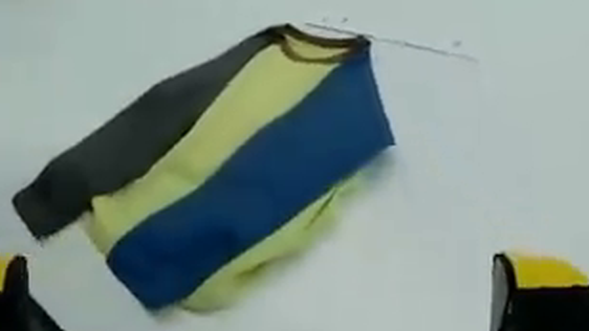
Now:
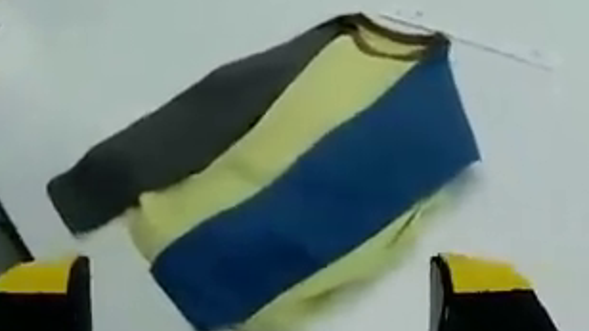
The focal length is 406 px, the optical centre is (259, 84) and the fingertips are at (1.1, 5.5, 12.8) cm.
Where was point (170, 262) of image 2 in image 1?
[121, 254]
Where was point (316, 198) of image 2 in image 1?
[246, 189]
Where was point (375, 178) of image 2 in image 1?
[298, 168]
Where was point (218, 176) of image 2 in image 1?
[159, 179]
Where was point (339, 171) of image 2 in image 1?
[266, 164]
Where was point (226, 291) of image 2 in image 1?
[170, 274]
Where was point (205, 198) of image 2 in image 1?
[148, 197]
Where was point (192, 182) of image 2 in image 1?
[135, 186]
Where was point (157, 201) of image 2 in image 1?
[107, 204]
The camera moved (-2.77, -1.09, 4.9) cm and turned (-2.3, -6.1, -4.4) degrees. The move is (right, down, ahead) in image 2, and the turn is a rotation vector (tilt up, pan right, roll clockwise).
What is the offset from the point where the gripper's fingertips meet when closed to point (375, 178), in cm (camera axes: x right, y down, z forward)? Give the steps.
Same point in image 1: (298, 168)
Lens distortion: too large to triangulate
Depth ≈ 33.3 cm
Right of the camera ≈ 10.0 cm
Down from the camera ≈ 8.2 cm
From the fingertips = (right, down, depth) - fingertips = (10.0, 8.2, 33.3) - (1.1, 5.5, 12.8) = (8.9, 2.7, 20.5) cm
Between the fingers? no
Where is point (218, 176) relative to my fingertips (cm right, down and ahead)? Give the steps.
Same point in image 1: (159, 179)
Lens distortion: too large to triangulate
Depth ≈ 36.0 cm
Right of the camera ≈ -3.7 cm
Down from the camera ≈ 8.4 cm
From the fingertips = (right, down, depth) - fingertips = (-3.7, 8.4, 36.0) - (1.1, 5.5, 12.8) = (-4.8, 2.9, 23.2) cm
Between the fingers? no
